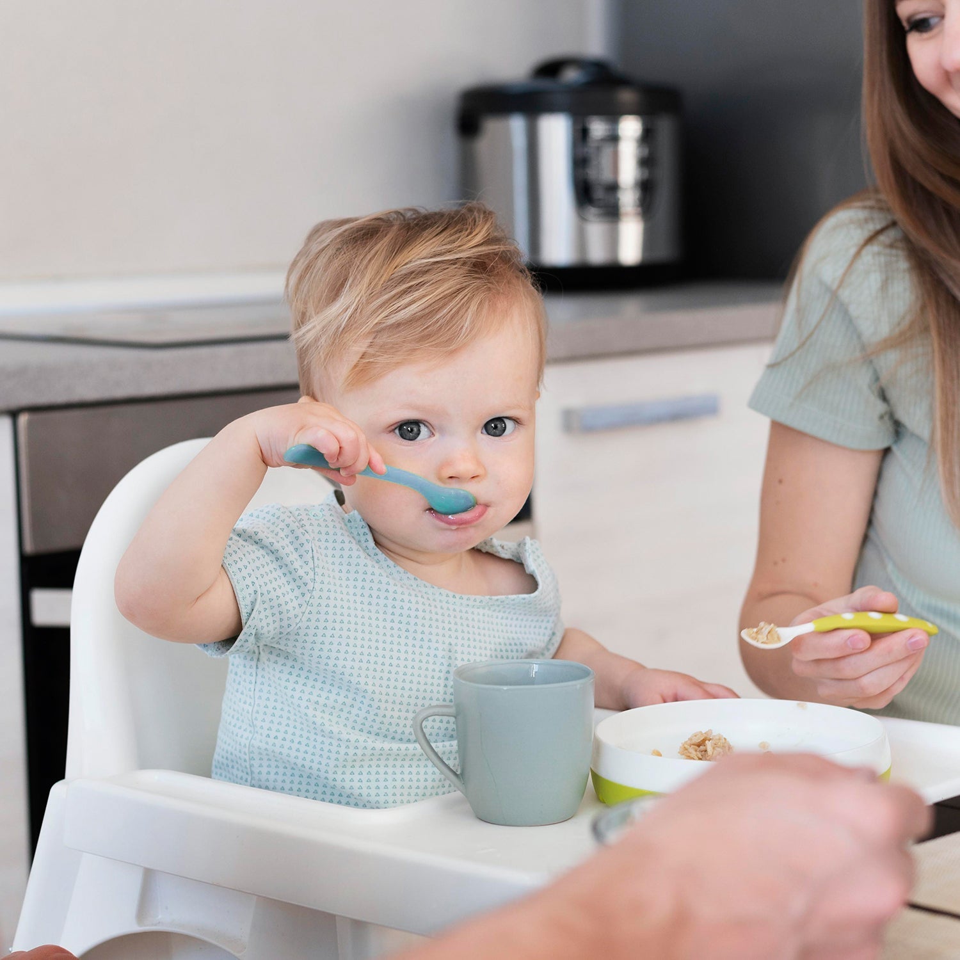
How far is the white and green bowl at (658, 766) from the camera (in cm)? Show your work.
Edges: (592, 758), (886, 730)
True size ≈ 13.1 cm
Size in pixels = √((886 - 592)² + (758 - 730)²) = 295 px
Focal length ≈ 2850 px
Depth = focal length · true size / size in pixels = 2850 · 13.1 / 295 = 126.6 cm
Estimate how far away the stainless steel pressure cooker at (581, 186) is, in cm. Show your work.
Edges: (571, 57), (571, 287)
True size ≈ 22.1 cm
Size in pixels = 287 - 57 = 230 px
Depth = focal length · true size / size in pixels = 2850 · 22.1 / 230 = 273.8 cm
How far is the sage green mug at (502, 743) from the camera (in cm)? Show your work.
Edges: (413, 732), (593, 732)
True size ≈ 7.6 cm
Size in pixels = 593 - 413 = 180 px
Depth = focal length · true size / size in pixels = 2850 · 7.6 / 180 = 120.3 cm
